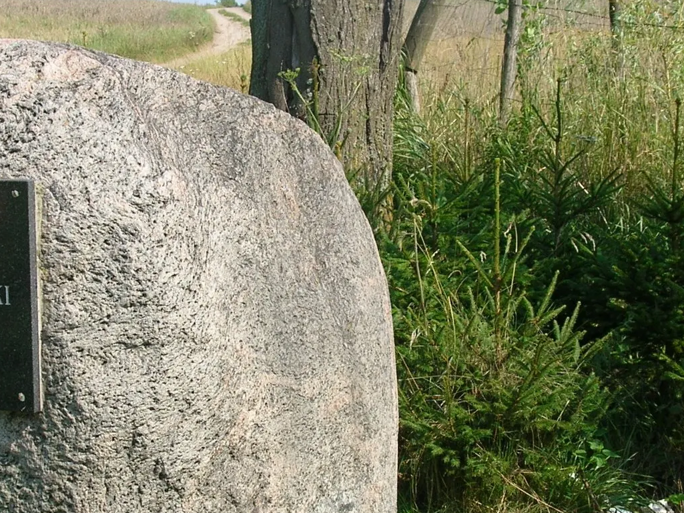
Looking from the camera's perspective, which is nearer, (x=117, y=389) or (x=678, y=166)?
(x=117, y=389)

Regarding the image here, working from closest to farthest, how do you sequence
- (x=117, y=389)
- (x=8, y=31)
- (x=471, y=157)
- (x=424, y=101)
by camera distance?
1. (x=117, y=389)
2. (x=471, y=157)
3. (x=424, y=101)
4. (x=8, y=31)

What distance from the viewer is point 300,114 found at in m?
5.55

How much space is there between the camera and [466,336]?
4313mm

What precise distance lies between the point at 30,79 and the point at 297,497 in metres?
1.18

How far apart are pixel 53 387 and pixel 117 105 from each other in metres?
0.63

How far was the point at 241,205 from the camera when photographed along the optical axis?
2.69 metres

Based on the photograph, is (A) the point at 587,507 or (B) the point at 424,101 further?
(B) the point at 424,101

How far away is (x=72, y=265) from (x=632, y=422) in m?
3.17

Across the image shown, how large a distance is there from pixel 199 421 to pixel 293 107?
3226 mm

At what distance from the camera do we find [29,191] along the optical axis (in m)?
2.37

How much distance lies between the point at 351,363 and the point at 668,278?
2.20 m

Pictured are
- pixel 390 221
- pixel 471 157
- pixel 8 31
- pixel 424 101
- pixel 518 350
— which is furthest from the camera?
pixel 8 31

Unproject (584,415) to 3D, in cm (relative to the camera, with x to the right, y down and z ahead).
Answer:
(94, 61, 447)

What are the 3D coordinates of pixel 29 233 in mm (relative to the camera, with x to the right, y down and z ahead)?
(-651, -50, 2372)

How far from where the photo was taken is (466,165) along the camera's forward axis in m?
5.30

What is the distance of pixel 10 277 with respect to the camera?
2410mm

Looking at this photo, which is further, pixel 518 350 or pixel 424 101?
pixel 424 101

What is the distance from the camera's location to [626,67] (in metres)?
7.36

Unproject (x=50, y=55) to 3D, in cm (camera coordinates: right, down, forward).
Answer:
(-65, -45, 256)

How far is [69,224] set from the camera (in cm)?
239

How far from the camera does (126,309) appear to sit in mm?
2408

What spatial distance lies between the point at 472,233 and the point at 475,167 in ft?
3.03
